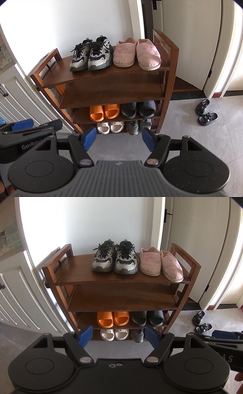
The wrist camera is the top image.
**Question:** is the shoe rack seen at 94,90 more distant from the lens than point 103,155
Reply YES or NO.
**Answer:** NO

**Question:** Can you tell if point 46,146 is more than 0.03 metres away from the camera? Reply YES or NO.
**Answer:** YES

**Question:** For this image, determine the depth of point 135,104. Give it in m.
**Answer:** 0.763 metres

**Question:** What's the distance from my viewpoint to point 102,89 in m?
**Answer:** 0.697 metres

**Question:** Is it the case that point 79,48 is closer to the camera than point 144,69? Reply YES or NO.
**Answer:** NO

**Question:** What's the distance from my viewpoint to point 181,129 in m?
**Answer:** 0.925 metres

